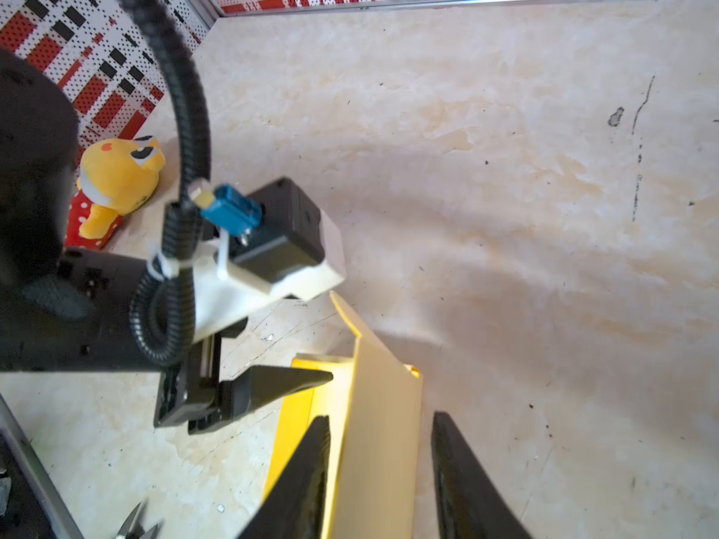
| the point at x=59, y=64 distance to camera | 21 inches |
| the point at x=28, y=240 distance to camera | 4 inches |
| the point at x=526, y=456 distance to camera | 8 inches |
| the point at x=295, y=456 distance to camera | 3 inches |
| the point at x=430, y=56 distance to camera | 15 inches |
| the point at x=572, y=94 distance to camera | 11 inches |
